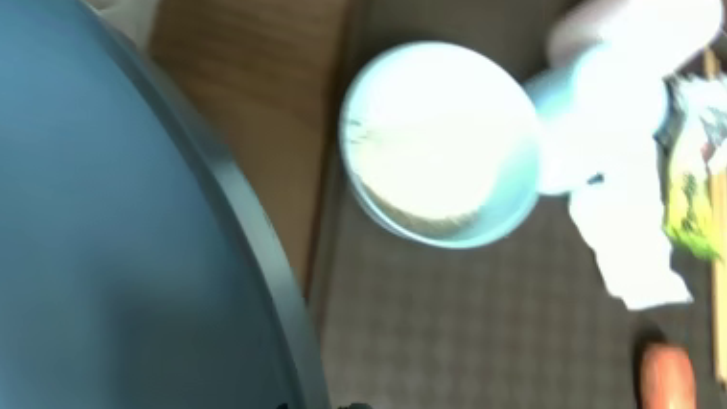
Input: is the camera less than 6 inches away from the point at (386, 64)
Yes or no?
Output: no
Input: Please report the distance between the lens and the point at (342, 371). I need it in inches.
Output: 13.9 inches
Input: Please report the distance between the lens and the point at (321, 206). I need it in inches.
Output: 14.9 inches
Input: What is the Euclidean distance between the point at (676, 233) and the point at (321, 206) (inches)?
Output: 9.1 inches
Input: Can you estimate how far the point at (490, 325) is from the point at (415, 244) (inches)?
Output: 2.6 inches
